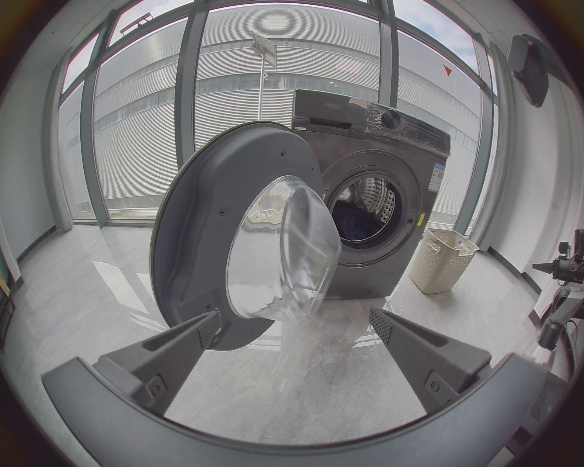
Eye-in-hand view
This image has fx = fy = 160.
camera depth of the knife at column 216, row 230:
not found
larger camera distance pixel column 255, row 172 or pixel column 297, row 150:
pixel column 297, row 150
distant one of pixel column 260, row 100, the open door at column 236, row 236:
pixel column 260, row 100
